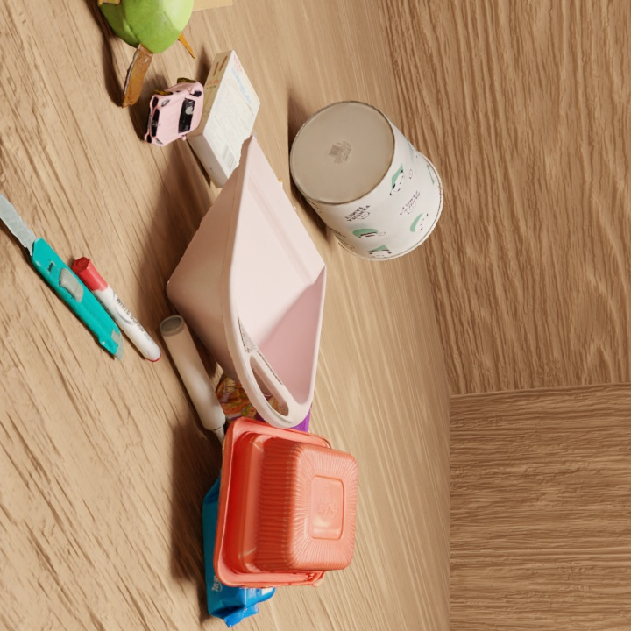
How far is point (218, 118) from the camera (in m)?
0.96
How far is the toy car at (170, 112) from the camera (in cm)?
82.8
